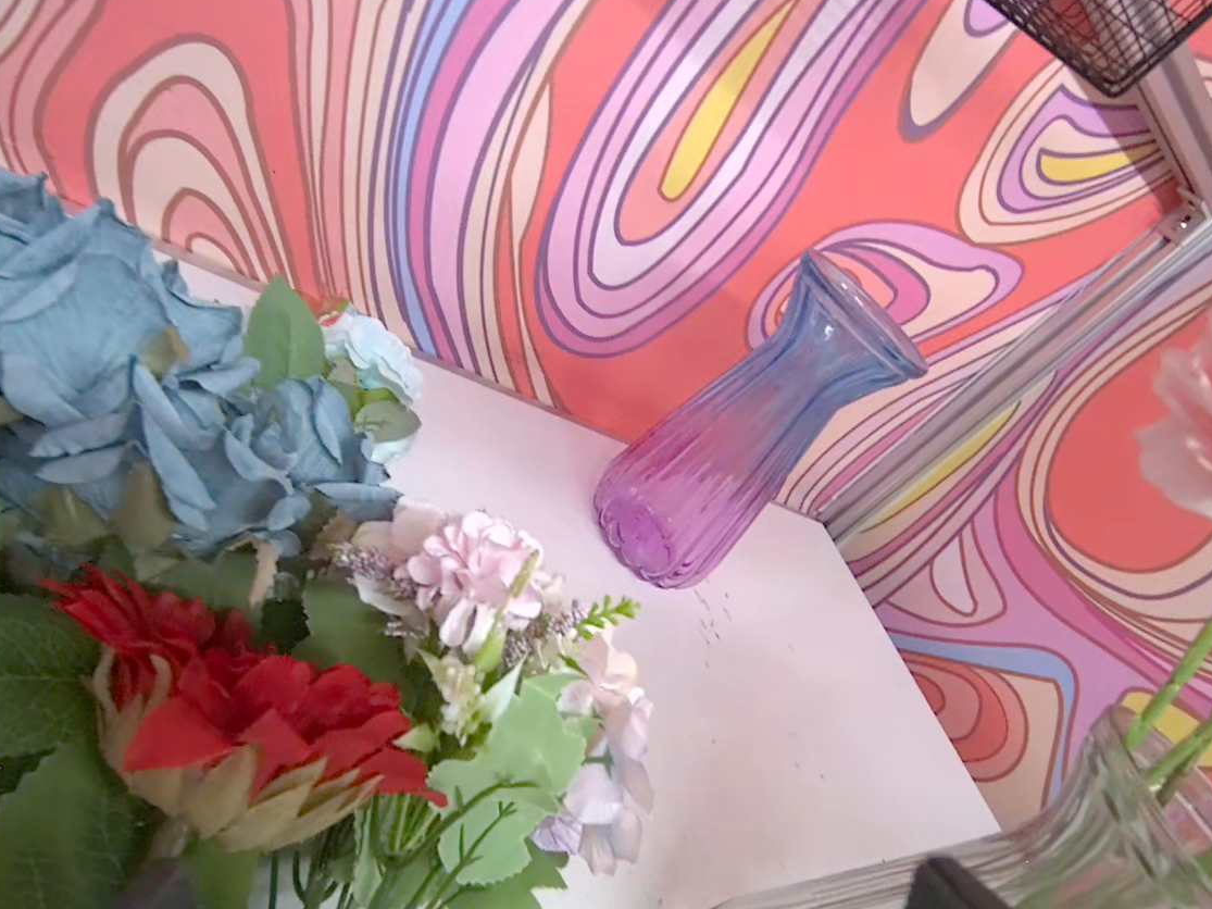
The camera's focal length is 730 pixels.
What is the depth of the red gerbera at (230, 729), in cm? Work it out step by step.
Actual span ≈ 4.1 cm
Opposite edges: (184, 826), (269, 647)
Span in the image = √((269 − 184)² + (826 − 647)²) = 198 px
Distance from the camera = focal length × actual span / span in the image = 730 × 4.1 / 198 = 15.1 cm
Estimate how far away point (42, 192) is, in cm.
19.3
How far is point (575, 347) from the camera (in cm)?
61.7
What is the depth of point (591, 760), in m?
0.258
